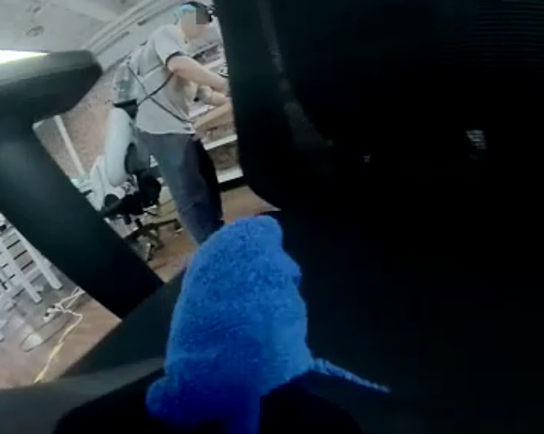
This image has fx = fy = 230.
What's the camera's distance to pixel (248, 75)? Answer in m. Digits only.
0.212
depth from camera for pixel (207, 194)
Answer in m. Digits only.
1.104
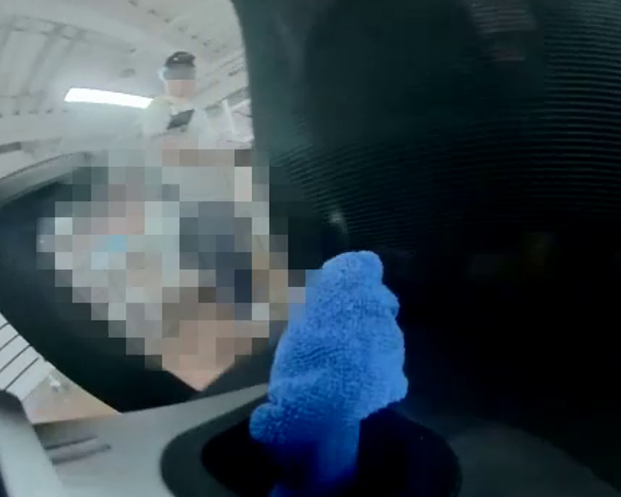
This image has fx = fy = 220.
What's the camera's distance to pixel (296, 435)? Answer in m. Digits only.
0.059
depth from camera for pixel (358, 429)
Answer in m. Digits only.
0.060
